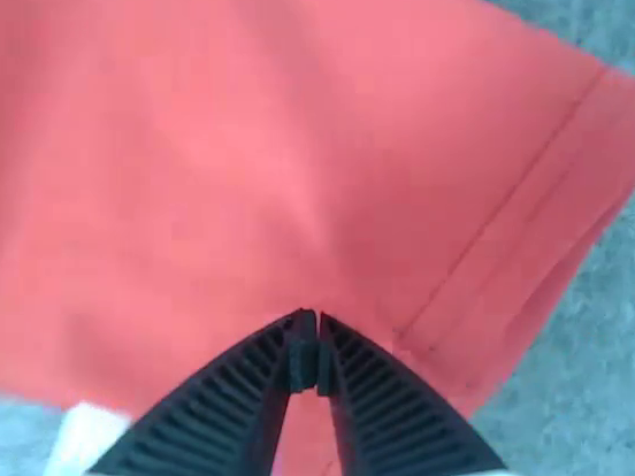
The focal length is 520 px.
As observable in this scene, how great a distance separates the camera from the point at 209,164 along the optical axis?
14.9 cm

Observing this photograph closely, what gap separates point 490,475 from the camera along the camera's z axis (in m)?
0.075

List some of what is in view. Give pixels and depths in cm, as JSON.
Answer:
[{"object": "red shirt", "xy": [258, 137], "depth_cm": 14.6}]

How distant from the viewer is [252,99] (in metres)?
0.143

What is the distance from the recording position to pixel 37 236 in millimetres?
155

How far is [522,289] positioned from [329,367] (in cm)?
7.3

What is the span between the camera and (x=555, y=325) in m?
0.162

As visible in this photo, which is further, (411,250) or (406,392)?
(411,250)

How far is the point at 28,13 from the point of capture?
0.452ft

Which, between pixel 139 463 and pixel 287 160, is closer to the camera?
pixel 139 463

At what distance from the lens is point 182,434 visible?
0.293ft

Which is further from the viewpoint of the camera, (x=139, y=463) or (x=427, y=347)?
(x=427, y=347)

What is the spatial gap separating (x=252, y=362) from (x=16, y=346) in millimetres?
94

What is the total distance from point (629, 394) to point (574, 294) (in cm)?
4.4

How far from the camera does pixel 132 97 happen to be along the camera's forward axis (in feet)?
0.472

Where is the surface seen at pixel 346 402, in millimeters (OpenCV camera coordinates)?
(6, 31, 99)

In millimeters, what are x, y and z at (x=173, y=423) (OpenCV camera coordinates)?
(-25, 33, 93)

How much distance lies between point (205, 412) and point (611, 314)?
0.132 metres
